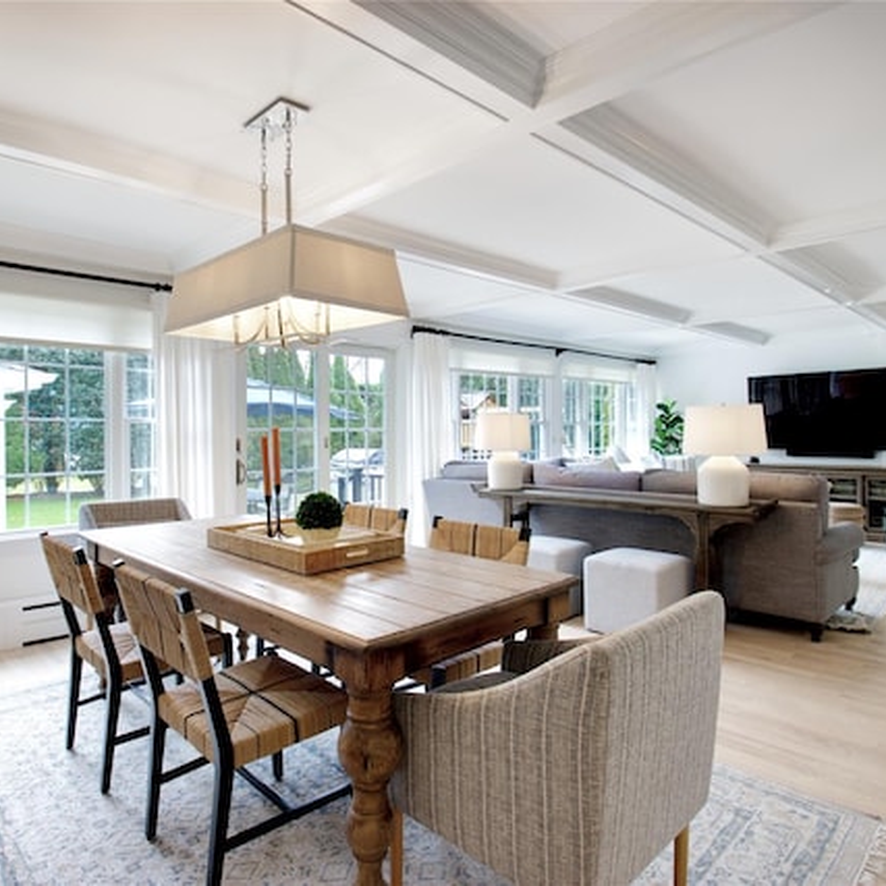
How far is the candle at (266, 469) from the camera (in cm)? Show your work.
Opposite edges: (266, 433), (269, 499)
True size ~ 22.9 cm
Size in the image = sqrt((269 - 266)**2 + (499 - 433)**2) = 66 px
Focal length ~ 640 px
Depth = focal length * true size / size in the image = 640 * 22.9 / 66 = 222.1 cm
